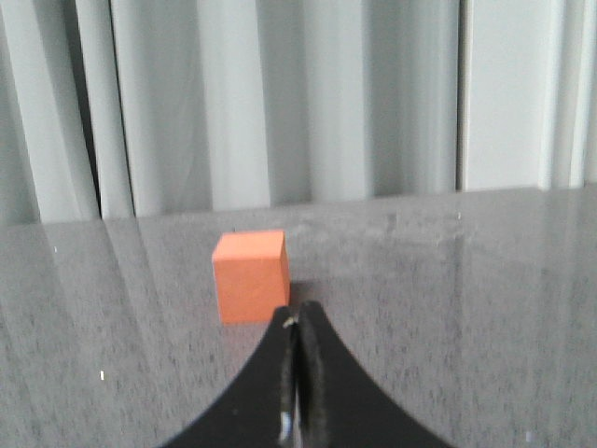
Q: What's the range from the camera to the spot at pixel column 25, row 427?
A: 300 mm.
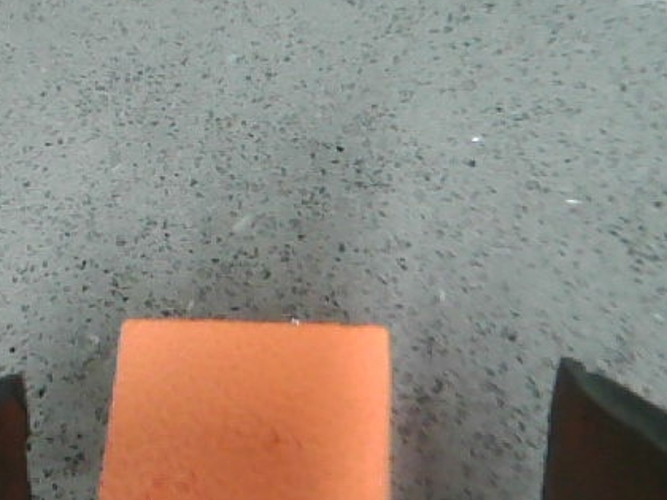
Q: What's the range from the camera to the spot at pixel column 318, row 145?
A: 254 mm.
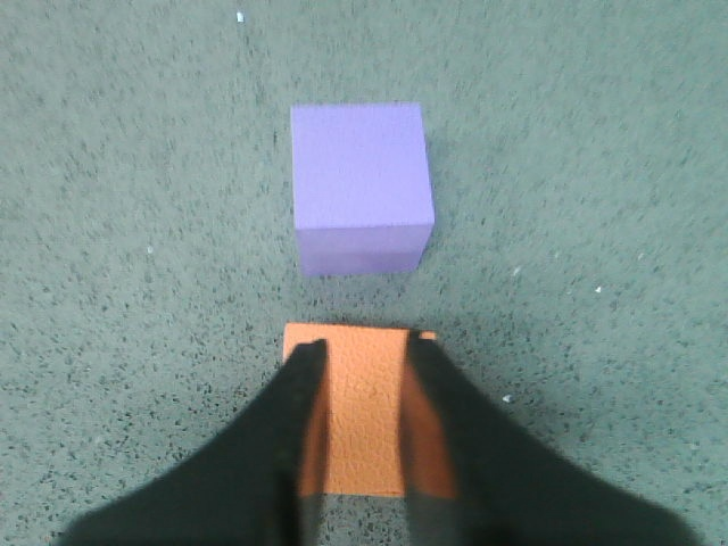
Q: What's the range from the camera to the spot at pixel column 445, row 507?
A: 85 mm.
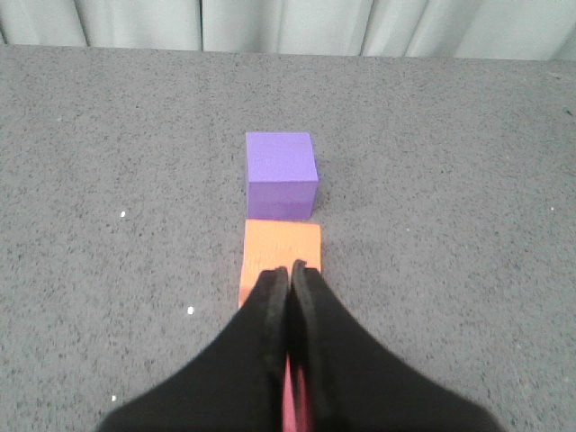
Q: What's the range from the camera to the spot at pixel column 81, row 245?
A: 387 mm.
